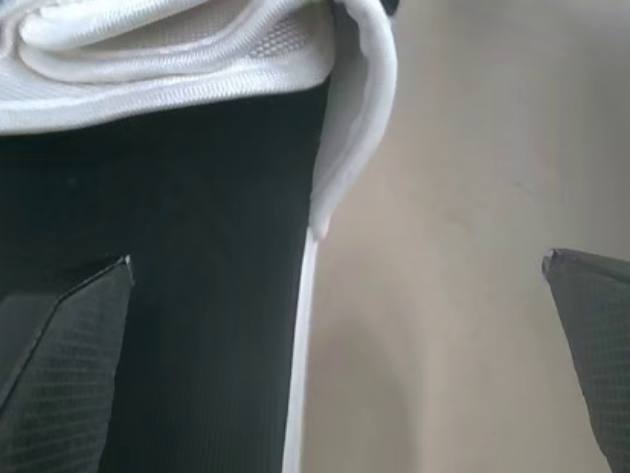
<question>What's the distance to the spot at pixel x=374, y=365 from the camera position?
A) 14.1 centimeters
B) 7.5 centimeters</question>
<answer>A)</answer>
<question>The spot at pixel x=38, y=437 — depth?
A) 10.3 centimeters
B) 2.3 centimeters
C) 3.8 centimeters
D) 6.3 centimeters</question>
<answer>D)</answer>
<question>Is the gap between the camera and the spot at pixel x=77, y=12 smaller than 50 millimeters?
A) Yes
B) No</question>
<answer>B)</answer>
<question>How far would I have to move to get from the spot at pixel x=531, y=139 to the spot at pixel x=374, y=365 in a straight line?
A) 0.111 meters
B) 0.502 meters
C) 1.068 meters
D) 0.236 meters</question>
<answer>A)</answer>
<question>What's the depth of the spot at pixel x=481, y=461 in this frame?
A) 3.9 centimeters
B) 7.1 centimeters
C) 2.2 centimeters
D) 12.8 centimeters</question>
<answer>D)</answer>
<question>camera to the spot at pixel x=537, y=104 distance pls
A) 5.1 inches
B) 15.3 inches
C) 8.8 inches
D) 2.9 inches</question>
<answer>C)</answer>
